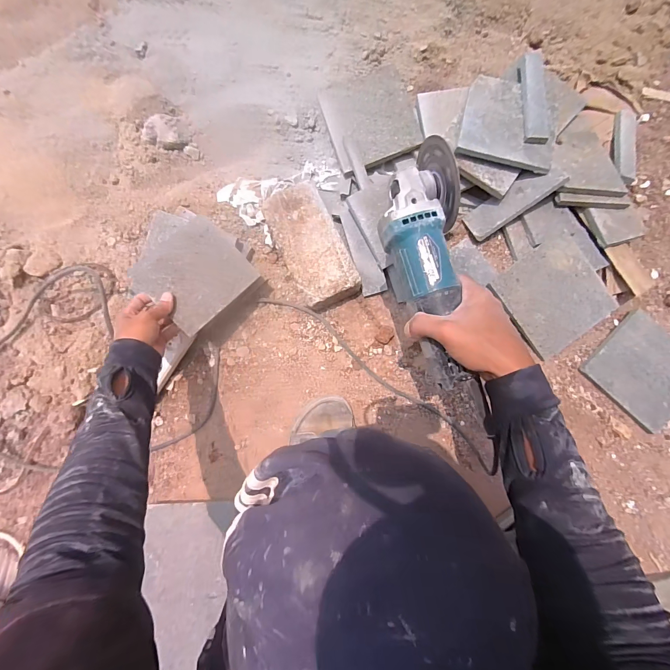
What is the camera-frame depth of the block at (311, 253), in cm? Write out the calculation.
Edge pixels: (282, 189), (339, 302)
Real span parallel to the image plane ≈ 21.8 cm
Span in the image = √((339 − 282)² + (302 − 189)²) = 127 px
Focal length ≈ 330 px
Distance = focal length × real span ÷ span in the image = 330 × 21.8 ÷ 127 = 56.6 cm
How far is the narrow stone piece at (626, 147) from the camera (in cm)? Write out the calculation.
Edge pixels: (628, 109), (626, 184)
Real span parallel to the image plane ≈ 12.5 cm
Span in the image = √((628 − 626)² + (184 − 109)²) = 75 px
Distance = focal length × real span ÷ span in the image = 330 × 12.5 ÷ 75 = 55.0 cm
